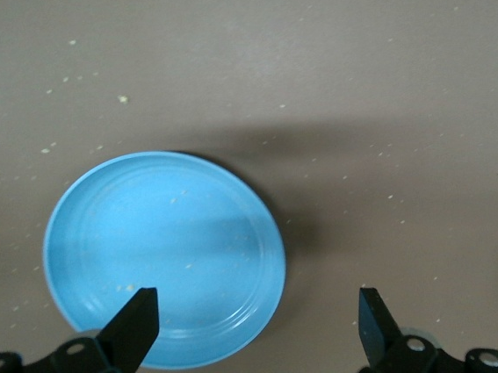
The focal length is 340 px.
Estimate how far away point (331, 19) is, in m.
0.28
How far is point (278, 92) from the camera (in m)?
0.28
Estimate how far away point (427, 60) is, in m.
0.28
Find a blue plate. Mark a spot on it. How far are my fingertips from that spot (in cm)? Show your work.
Where the fingertips would meet: at (260, 294), depth ≈ 16.4 cm
Blue plate: at (164, 250), depth ≈ 30.1 cm
Forward = object depth - fingertip depth = 30.1 - 16.4 = 13.7 cm
Right of the fingertips ≈ -9.3 cm
Down from the fingertips ≈ 1.3 cm
Straight-line distance = √(forward² + right² + down²) = √(13.7² + (-9.3)² + 1.3²) = 16.6 cm
